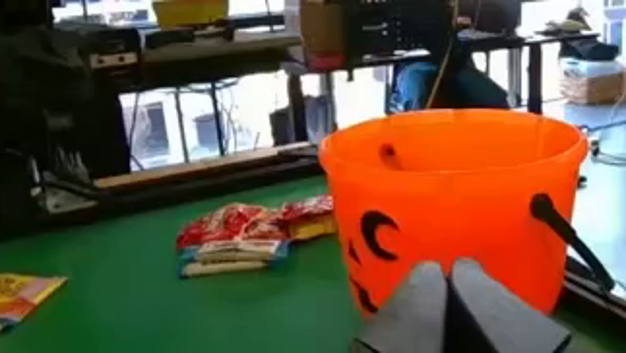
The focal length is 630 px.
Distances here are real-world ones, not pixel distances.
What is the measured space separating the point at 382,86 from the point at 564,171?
304.1 centimetres

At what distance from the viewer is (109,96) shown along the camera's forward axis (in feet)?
3.411

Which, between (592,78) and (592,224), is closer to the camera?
(592,224)

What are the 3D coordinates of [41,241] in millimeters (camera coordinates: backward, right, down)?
(-690, -279, 68)

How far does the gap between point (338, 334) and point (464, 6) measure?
2.754 m

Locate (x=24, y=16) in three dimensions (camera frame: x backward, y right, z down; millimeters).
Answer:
(-570, -245, -137)

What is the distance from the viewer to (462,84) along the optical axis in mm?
2789

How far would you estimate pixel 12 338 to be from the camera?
0.497m

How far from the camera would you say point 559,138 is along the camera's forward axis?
0.432m

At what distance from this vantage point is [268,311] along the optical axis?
0.493 m

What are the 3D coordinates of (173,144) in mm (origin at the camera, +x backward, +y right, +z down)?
(-3435, -723, -169)

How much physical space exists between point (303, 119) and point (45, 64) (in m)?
2.596

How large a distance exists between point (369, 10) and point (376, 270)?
2.339 m

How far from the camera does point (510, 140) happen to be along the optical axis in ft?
1.560

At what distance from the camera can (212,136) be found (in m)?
3.479

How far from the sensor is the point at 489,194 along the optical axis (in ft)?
1.130

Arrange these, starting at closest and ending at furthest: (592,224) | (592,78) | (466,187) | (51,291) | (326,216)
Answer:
(466,187) < (51,291) < (326,216) < (592,224) < (592,78)

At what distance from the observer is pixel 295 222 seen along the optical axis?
623 millimetres

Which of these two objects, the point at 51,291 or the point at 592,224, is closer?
the point at 51,291

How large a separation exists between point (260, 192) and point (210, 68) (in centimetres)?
43.5

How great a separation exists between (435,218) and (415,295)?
27.5cm

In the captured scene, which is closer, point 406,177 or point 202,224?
point 406,177

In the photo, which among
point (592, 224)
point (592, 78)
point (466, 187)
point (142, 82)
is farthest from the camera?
point (592, 78)
